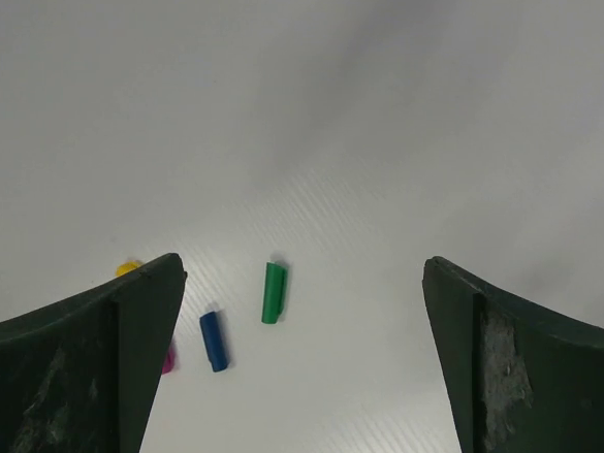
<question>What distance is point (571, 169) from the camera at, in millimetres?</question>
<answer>247 millimetres.</answer>
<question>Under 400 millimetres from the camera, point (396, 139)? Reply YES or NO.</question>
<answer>YES.</answer>
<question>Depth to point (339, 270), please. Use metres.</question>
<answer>0.28 metres.</answer>
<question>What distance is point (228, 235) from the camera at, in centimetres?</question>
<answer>30 centimetres.</answer>
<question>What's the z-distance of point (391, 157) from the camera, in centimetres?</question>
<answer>28 centimetres.</answer>
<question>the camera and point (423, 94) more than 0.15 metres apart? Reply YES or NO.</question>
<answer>YES.</answer>
